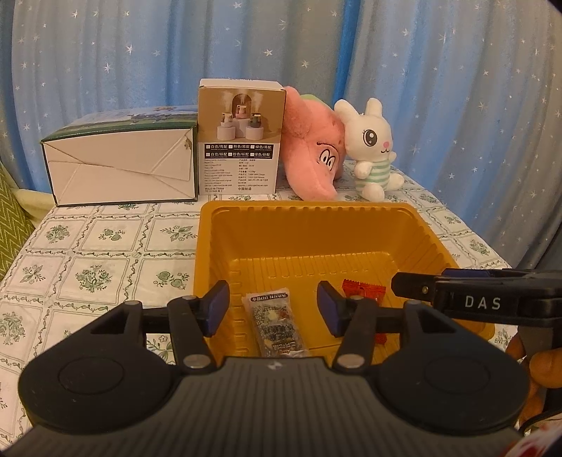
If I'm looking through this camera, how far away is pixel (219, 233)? Approx. 0.280 meters.
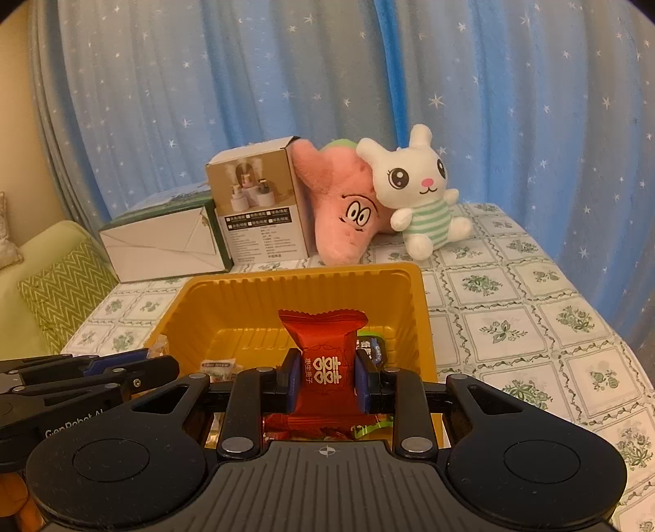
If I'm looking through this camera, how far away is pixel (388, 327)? Approx. 0.325 meters.
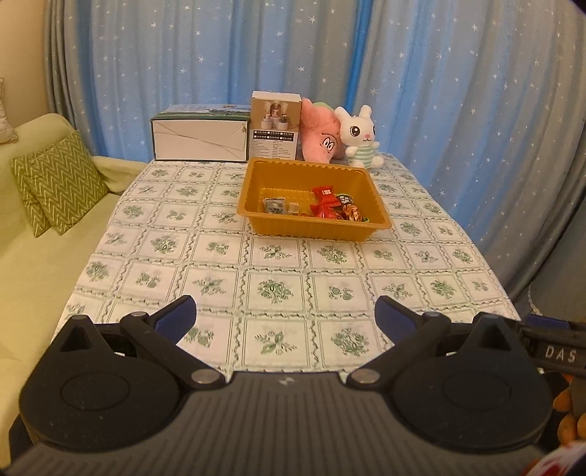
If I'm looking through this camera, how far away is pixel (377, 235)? Approx. 0.543 meters.
